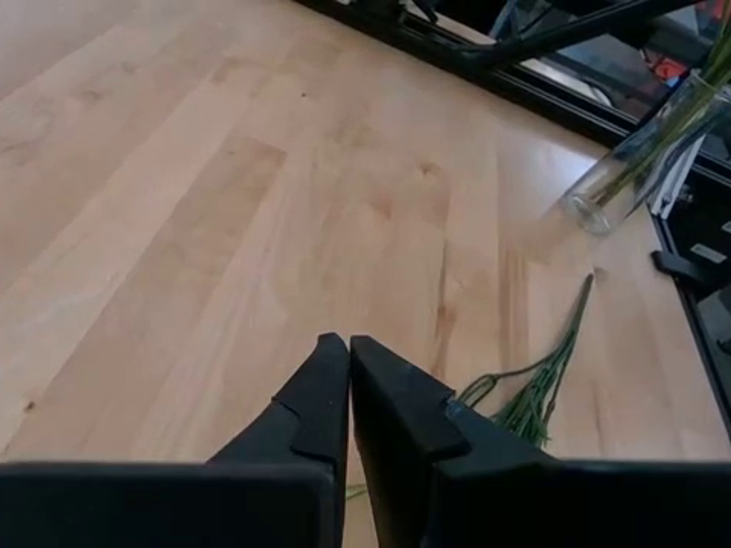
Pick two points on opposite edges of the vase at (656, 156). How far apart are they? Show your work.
Real size: about 4.6 cm
Edge pixels: (634, 132), (670, 171)
Size in pixels = sqrt((670 - 634)^2 + (171 - 132)^2) = 53 px
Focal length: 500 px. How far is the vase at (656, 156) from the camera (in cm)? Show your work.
Distance = focal length * real size / size in pixels = 500 * 4.6 / 53 = 43.4 cm
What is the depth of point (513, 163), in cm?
49.2
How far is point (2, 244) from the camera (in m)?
0.264
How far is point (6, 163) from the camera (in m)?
0.299
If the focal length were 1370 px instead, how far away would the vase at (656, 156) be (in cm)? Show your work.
Distance = focal length * real size / size in pixels = 1370 * 4.6 / 53 = 118.9 cm
